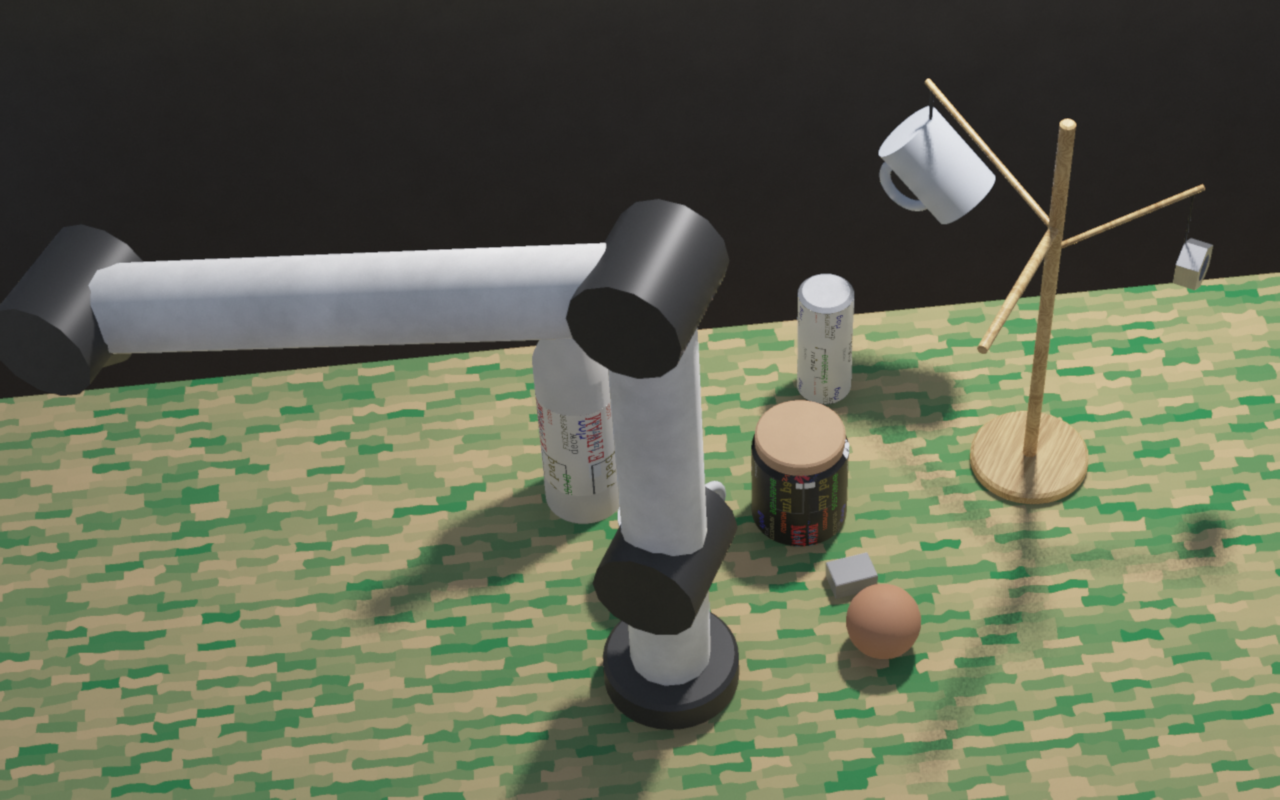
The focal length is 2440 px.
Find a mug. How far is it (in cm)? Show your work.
Pixel: (934, 168)
Endpoints: (893, 131), (965, 212)
Size in the image = √((965 - 893)² + (212 - 131)²) = 108 px
Real size ≈ 10.1 cm
Depth = focal length × real size / size in the image = 2440 × 10.1 / 108 = 228.2 cm
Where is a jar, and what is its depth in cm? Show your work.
Pixel: (799, 473)
Endpoints: (800, 401), (800, 546)
Size in the image = 546 - 401 = 145 px
Real size ≈ 13.6 cm
Depth = focal length × real size / size in the image = 2440 × 13.6 / 145 = 228.9 cm
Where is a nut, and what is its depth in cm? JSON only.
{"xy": [1192, 264], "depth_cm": 212.5}
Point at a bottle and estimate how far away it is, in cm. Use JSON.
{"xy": [575, 432], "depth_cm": 221.2}
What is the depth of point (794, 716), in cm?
214.5
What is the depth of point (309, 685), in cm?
218.9
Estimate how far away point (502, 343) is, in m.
2.949
